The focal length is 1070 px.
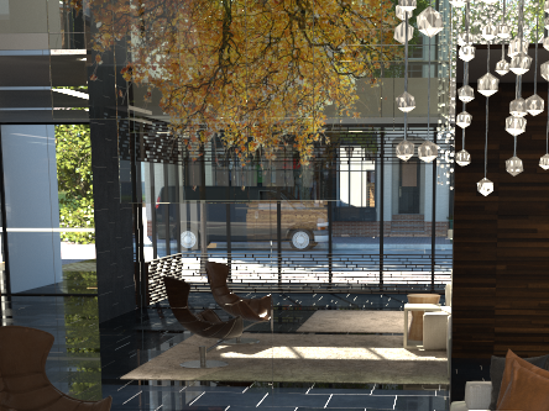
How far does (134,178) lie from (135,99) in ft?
1.73

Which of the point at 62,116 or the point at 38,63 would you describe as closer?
the point at 62,116

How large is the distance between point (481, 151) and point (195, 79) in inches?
172

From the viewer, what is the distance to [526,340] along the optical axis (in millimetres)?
10941

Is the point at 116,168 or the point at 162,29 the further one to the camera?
the point at 116,168

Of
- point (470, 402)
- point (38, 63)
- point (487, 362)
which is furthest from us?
point (487, 362)

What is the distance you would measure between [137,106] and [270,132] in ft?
3.03

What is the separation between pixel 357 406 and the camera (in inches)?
327

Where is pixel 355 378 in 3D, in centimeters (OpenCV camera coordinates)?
(64, 135, 830)

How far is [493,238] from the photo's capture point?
36.0 feet

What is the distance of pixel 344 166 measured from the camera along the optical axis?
829 cm

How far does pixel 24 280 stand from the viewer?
1829 centimetres

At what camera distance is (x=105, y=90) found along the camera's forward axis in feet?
25.0

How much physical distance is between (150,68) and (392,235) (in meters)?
2.18

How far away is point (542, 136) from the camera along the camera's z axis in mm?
10900

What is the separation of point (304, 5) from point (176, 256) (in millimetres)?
2254

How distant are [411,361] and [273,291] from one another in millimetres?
1205

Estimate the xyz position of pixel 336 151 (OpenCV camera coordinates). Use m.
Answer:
(0.48, -0.40, 8.30)

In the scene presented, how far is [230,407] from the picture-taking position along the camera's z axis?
27.8 ft

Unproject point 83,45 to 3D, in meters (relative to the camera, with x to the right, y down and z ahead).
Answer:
(-1.28, -1.05, 7.63)

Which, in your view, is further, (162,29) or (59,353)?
(59,353)

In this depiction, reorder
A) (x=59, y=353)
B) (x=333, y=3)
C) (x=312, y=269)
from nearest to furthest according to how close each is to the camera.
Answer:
(x=333, y=3) → (x=312, y=269) → (x=59, y=353)

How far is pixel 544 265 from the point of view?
35.8 ft
